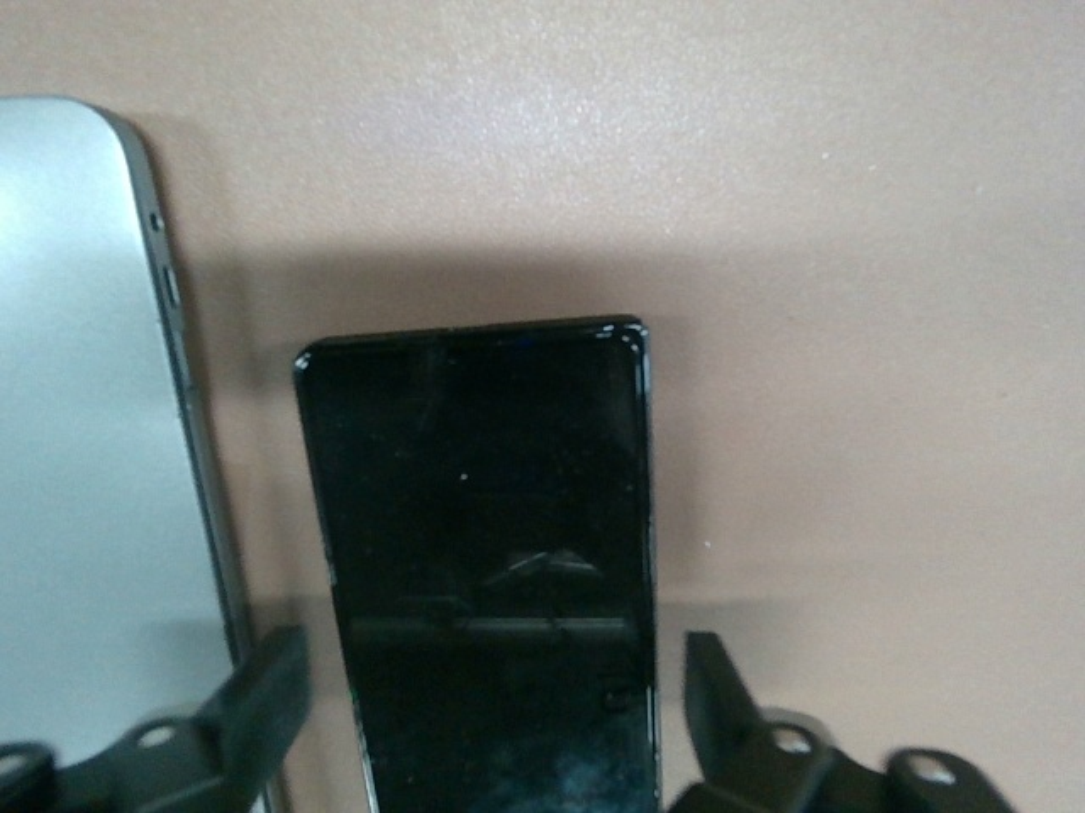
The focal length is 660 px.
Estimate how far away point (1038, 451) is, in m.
0.15
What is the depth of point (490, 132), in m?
0.13
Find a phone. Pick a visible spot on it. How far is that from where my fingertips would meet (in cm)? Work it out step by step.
Where the fingertips would meet: pixel (503, 647), depth ≈ 16.4 cm
Phone: pixel (480, 461), depth ≈ 13.7 cm
Ahead = object depth - fingertip depth = 13.7 - 16.4 = -2.7 cm
Right of the fingertips ≈ -0.3 cm
Down from the fingertips ≈ -4.9 cm
Distance = √(ahead² + right² + down²) = √((-2.7)² + (-0.3)² + (-4.9)²) = 5.6 cm
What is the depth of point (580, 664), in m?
0.15
